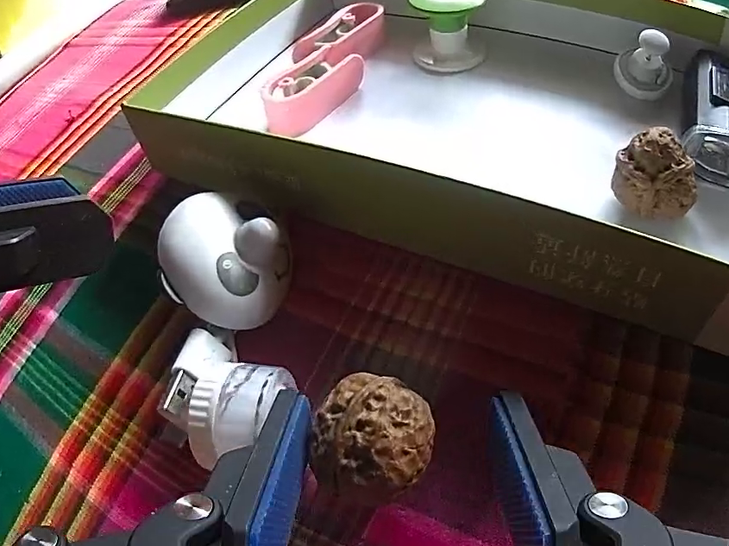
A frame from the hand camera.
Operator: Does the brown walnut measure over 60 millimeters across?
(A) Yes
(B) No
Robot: (B) No
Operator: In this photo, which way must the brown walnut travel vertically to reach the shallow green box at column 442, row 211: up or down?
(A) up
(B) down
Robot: (A) up
